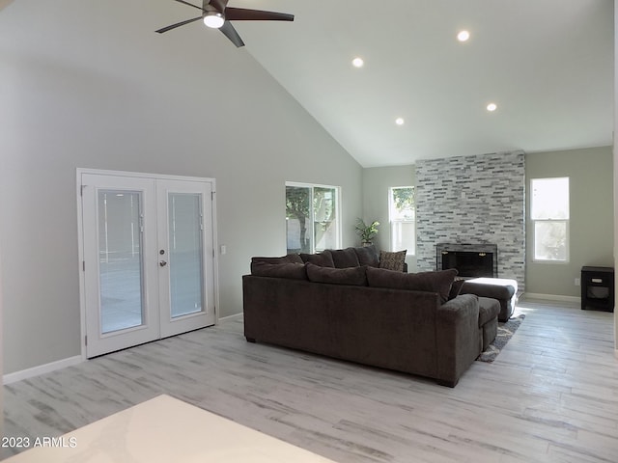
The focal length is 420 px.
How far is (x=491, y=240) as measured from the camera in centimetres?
769

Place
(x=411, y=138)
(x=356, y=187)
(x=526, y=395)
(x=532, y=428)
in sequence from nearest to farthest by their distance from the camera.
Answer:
1. (x=532, y=428)
2. (x=526, y=395)
3. (x=411, y=138)
4. (x=356, y=187)

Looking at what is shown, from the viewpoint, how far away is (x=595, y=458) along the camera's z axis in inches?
99.7

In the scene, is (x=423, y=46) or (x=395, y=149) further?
(x=395, y=149)

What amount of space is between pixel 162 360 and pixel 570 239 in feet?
21.9

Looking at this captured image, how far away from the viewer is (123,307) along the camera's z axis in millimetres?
4914

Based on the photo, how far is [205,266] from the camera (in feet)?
19.1

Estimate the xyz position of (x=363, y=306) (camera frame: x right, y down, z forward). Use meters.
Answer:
(0.54, 0.73, 4.09)

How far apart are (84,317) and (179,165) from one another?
216cm

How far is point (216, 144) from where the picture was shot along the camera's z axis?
19.5 ft

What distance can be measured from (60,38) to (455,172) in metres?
6.65

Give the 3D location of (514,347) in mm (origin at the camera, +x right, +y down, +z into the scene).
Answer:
(2296, 1302, 4664)

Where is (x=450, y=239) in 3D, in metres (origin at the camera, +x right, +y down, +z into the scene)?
(2.77, 0.16, 8.17)

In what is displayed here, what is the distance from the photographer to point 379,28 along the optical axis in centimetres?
523

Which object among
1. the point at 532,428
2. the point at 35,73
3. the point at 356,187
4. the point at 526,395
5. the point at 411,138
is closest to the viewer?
the point at 532,428

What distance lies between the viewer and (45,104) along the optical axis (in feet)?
13.7

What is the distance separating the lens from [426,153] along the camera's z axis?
8195 mm

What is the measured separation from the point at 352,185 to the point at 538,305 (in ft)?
13.9

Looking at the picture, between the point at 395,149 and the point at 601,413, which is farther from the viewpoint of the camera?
the point at 395,149

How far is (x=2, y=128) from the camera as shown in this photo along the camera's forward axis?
389 cm

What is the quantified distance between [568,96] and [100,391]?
6699mm

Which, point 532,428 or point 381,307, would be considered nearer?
point 532,428

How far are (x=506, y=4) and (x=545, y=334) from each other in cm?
386
